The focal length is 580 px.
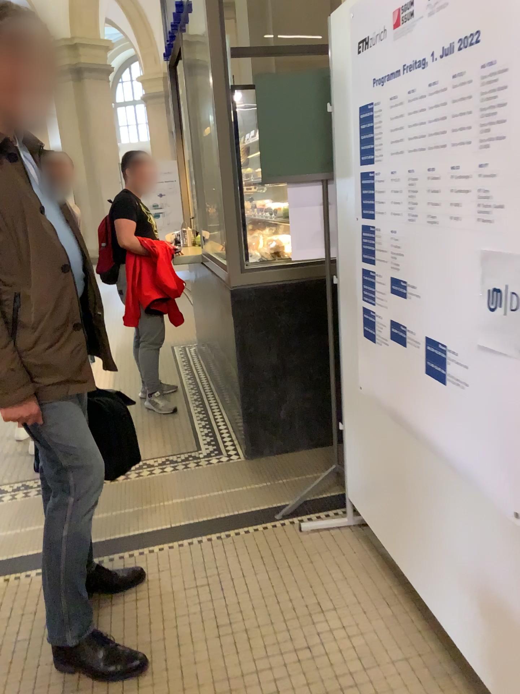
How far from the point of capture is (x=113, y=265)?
12.8 ft

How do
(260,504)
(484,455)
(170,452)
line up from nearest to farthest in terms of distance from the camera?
(484,455)
(260,504)
(170,452)

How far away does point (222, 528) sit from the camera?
2.50 m

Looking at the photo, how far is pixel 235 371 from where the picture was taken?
3.05 m

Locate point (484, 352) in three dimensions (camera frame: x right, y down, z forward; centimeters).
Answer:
(49, 2, 126)

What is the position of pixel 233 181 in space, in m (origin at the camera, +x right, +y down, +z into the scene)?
(-0.13, -0.77, 2.72)

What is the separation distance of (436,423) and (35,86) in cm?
143

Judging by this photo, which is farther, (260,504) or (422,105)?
(260,504)

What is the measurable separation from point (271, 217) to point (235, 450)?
1347 mm

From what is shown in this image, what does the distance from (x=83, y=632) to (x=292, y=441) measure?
61.6 inches

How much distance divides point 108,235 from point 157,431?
1349mm

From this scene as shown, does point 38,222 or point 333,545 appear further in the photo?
point 333,545

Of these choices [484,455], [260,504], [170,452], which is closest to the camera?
[484,455]

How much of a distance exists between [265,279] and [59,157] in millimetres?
1277

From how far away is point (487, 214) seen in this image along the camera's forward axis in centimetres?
120

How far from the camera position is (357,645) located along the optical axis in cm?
181

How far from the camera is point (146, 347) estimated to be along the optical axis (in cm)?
390

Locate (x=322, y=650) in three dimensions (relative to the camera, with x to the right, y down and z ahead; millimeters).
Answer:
(191, 951, 1798)

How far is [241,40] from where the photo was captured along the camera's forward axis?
9.63ft

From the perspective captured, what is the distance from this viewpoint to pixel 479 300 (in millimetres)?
1263

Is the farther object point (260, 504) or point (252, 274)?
point (252, 274)

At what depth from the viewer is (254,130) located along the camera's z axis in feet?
8.85

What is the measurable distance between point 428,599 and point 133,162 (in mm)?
3176
